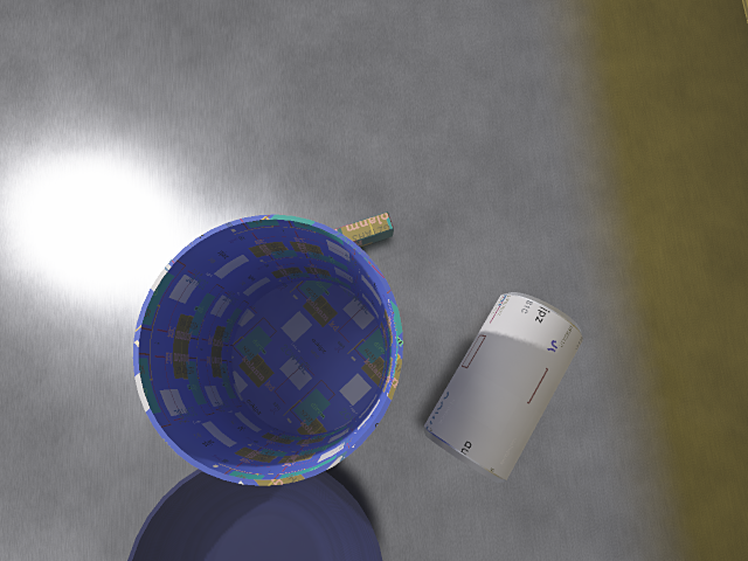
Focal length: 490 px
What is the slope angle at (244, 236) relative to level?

90°

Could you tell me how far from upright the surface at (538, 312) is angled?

72°

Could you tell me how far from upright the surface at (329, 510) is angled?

52°

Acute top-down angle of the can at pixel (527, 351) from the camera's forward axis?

27°

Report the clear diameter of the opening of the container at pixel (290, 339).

12.0cm

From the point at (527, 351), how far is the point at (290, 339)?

17.8cm

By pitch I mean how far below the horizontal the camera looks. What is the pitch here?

79°

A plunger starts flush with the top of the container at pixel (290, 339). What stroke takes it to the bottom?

16.0cm

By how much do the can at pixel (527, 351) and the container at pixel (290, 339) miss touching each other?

3.9cm

